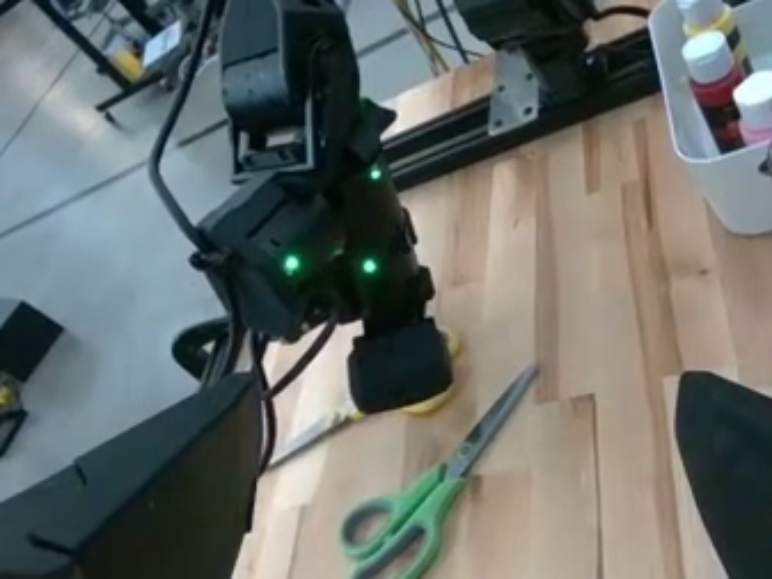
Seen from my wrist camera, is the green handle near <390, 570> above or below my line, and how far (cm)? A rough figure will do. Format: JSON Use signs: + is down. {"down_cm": 29}
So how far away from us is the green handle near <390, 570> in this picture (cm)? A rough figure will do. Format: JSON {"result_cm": 47}
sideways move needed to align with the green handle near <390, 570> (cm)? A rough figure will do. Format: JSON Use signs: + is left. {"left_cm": 2}
